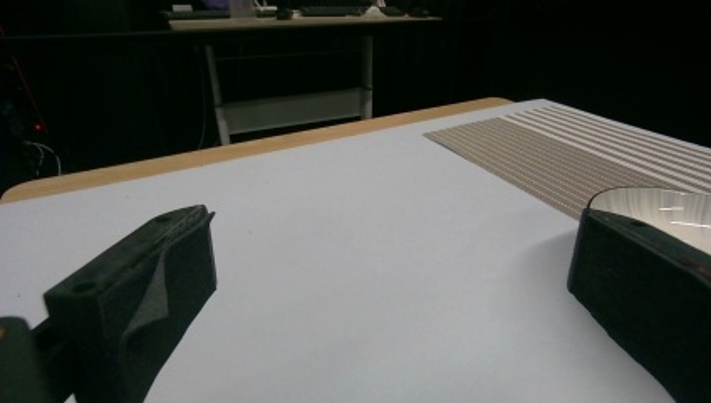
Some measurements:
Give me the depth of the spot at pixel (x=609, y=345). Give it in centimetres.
I'd estimate 21.8 cm.
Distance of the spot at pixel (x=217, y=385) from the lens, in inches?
About 7.6 in from the camera.
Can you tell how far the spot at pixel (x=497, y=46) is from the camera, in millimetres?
The camera is 1165 mm from the spot at pixel (x=497, y=46).
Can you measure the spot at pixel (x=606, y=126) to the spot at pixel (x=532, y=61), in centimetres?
roughly 57.5 cm
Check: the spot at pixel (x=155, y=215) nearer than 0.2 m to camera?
No
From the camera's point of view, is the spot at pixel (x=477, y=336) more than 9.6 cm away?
Yes
